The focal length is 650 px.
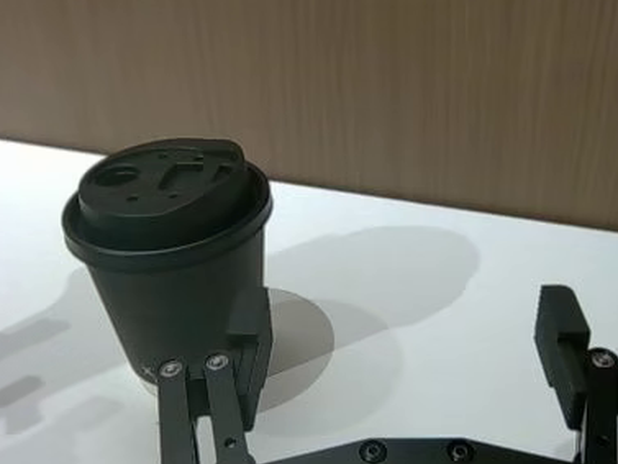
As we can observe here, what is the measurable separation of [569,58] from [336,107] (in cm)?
15.8

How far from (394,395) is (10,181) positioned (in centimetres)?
36.7

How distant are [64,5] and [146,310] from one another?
0.317m

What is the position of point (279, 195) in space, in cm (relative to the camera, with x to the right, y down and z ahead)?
(-2.1, -2.7, 47.9)

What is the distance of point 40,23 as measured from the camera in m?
0.508

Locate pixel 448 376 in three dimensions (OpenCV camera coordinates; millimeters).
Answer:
(69, 70, 319)

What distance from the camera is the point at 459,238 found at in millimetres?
414

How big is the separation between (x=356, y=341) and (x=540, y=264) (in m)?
0.128

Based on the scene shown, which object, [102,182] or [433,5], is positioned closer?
[102,182]

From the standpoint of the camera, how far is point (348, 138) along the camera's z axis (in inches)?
17.91

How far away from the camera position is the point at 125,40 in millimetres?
485

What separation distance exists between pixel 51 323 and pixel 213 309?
0.447ft

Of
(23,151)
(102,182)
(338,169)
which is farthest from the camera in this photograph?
(23,151)

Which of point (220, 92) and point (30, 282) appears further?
point (220, 92)

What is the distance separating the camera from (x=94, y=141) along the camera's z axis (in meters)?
0.553

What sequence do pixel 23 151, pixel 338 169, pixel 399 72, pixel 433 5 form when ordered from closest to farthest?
pixel 433 5
pixel 399 72
pixel 338 169
pixel 23 151

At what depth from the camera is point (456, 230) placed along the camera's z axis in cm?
42.1

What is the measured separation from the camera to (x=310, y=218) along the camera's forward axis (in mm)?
448

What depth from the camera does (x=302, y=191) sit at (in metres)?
0.483

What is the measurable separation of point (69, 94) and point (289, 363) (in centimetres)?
32.7

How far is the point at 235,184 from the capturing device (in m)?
0.276

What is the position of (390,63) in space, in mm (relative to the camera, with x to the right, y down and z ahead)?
(54, -110, 411)

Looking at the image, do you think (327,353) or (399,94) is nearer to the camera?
(327,353)
